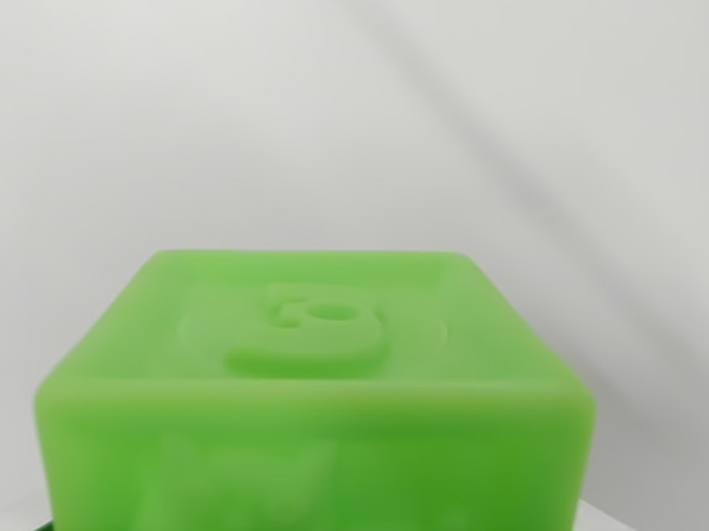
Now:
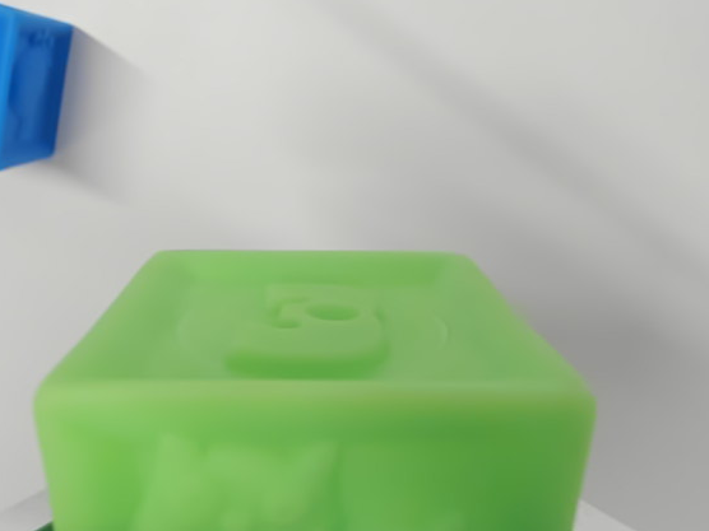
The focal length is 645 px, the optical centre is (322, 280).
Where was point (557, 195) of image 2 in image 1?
[378, 88]
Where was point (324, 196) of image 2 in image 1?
[108, 32]
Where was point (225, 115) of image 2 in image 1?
out of view
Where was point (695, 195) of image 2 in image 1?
[529, 119]
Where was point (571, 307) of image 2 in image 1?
[378, 225]
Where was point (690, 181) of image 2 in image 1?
[526, 101]
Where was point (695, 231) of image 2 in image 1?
[524, 161]
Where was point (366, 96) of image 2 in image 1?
out of view
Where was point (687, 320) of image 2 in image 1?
[503, 264]
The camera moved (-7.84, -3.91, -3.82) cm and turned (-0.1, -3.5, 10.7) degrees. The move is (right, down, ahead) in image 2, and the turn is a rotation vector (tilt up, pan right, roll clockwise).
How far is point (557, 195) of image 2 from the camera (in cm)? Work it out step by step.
Same point in image 1: (378, 88)
Lens distortion: small
With the camera's turn undone = (378, 88) rotated by (0.1, 3.5, -10.7) degrees = (381, 75)
Shift in x = 381 − 557 = -176 px
Pixels from centre = 381 − 322 = 59 px
Depth = (focal length × move right − pixels from centre × move ahead) ÷ shift = (645 × (-7.84) − 59 × (-3.82)) ÷ (-176) = (-5056.8 − (-225.38)) ÷ (-176) = -4831.42 ÷ (-176) = 27.5 cm
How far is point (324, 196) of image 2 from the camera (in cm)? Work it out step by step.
Same point in image 1: (108, 32)
Lens distortion: small
With the camera's turn undone = (108, 32) rotated by (0.1, 3.5, -10.7) degrees = (109, 75)
Shift in x = 109 − 324 = -215 px
Pixels from centre = 109 − 322 = -213 px
Depth = (focal length × move right − pixels from centre × move ahead) ÷ shift = (645 × (-7.84) − (-213) × (-3.82)) ÷ (-215) = (-5056.8 − 813.66) ÷ (-215) = -5870.46 ÷ (-215) = 27.3 cm
